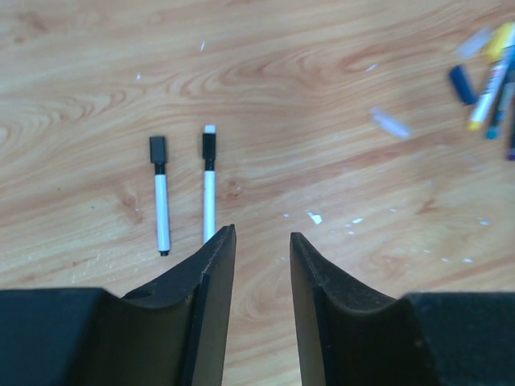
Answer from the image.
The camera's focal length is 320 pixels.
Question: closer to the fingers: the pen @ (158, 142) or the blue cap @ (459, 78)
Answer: the pen

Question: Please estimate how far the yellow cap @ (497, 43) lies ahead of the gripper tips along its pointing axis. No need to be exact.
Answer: 25 cm

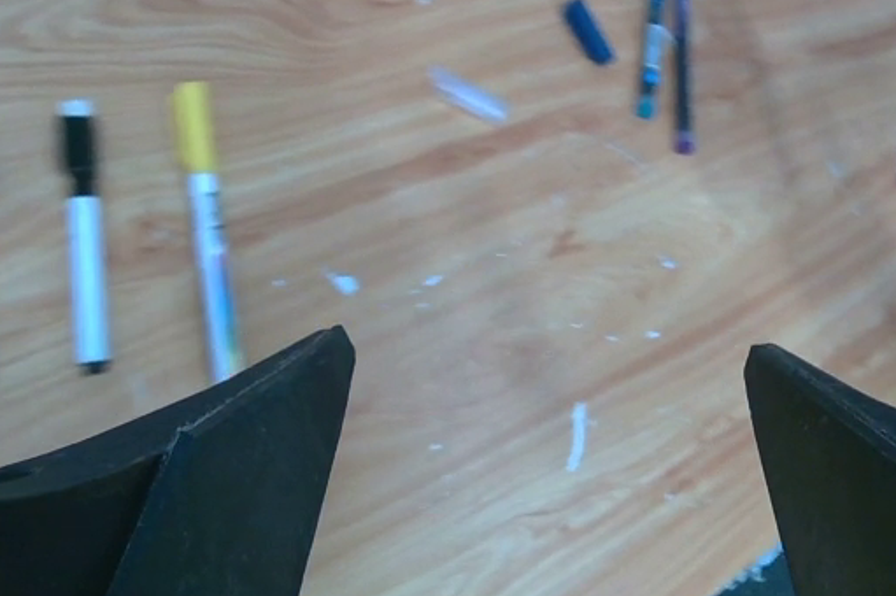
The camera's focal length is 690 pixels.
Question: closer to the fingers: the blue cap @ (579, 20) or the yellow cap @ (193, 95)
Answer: the yellow cap

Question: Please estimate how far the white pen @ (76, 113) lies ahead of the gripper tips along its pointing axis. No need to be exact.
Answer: 14 cm

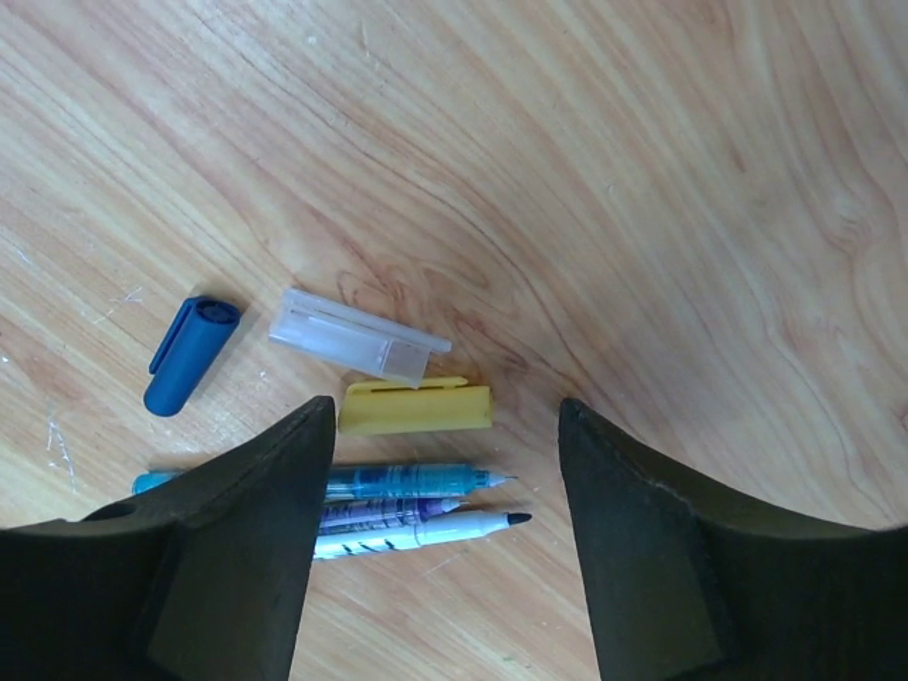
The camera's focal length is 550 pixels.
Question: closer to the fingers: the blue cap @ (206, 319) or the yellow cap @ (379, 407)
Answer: the yellow cap

